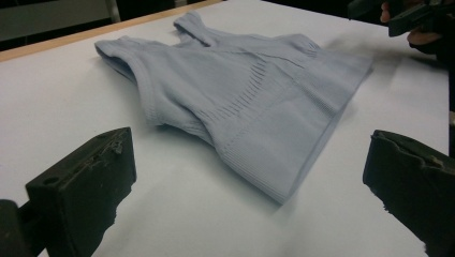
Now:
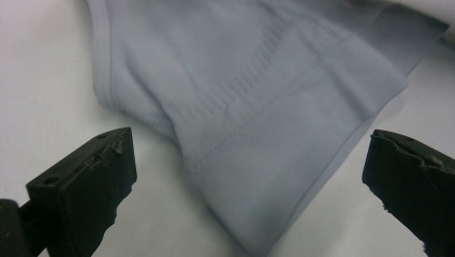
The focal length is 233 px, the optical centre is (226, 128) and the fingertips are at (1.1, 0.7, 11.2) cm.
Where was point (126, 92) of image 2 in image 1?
[167, 109]
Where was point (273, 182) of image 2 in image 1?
[279, 156]
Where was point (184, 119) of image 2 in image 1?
[211, 119]
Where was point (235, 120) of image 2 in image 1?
[246, 119]
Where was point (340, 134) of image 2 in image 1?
[318, 127]
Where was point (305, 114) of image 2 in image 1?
[290, 116]
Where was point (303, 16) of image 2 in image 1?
[276, 57]
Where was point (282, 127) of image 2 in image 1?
[277, 124]
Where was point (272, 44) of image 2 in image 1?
[260, 74]
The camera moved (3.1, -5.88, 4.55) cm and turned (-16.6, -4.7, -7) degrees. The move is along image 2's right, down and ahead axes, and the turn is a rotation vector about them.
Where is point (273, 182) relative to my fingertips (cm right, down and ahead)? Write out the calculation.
Match in image 1: (279, 156)
Lens distortion: small
With the camera's turn undone = (279, 156) rotated by (16.6, 4.7, 7) degrees = (300, 96)
Disparity in y = 96 - 182 = -86 px
Pixels from centre = 96 - 128 = -32 px
Depth = (focal length · move down - pixels from centre · move ahead) / disparity = (233 · (-5.88) - (-32) · 4.55) / (-86) = (-1370.04 - (-145.6)) / (-86) = -1224.44 / (-86) = 14.2 cm
Right of the camera = (x - centre x) · depth / focal length = (273 - 226) · 14.2 / 233 = 2.9 cm
Down from the camera = (y - centre y) · depth / focal length = (182 - 128) · 14.2 / 233 = 3.3 cm
From the fingertips = (right, down, depth) - fingertips = (2.9, 3.3, 14.2) - (1.1, 0.7, 11.2) = (1.8, 2.6, 3.0) cm
Would closing now pinch that exact spot? no
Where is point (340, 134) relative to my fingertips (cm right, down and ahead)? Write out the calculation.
Match in image 1: (318, 127)
Lens distortion: small
With the camera's turn undone = (318, 127) rotated by (16.6, 4.7, 7) degrees = (349, 70)
Disparity in y = 70 - 134 = -64 px
Pixels from centre = 70 - 128 = -58 px
Depth = (focal length · move down - pixels from centre · move ahead) / disparity = (233 · (-5.88) - (-58) · 4.55) / (-64) = (-1370.04 - (-263.9)) / (-64) = -1106.14 / (-64) = 17.3 cm
Right of the camera = (x - centre x) · depth / focal length = (340 - 226) · 17.3 / 233 = 8.5 cm
Down from the camera = (y - centre y) · depth / focal length = (134 - 128) · 17.3 / 233 = 0.4 cm
From the fingertips = (right, down, depth) - fingertips = (8.5, 0.4, 17.3) - (1.1, 0.7, 11.2) = (7.4, -0.3, 6.1) cm
Would closing now pinch that exact spot? no
